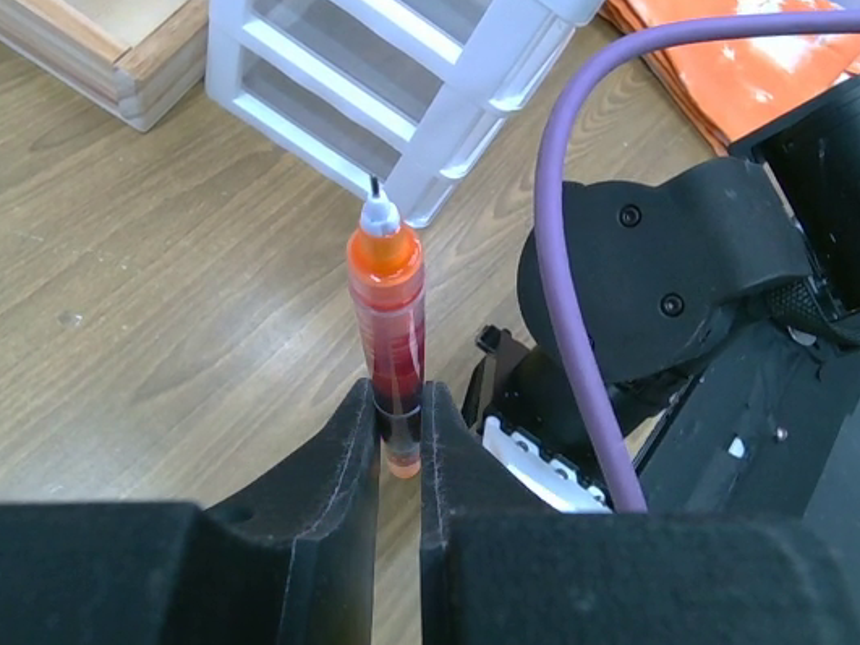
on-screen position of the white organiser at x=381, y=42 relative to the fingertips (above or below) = above
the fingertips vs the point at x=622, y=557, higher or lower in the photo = higher
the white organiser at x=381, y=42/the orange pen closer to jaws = the orange pen
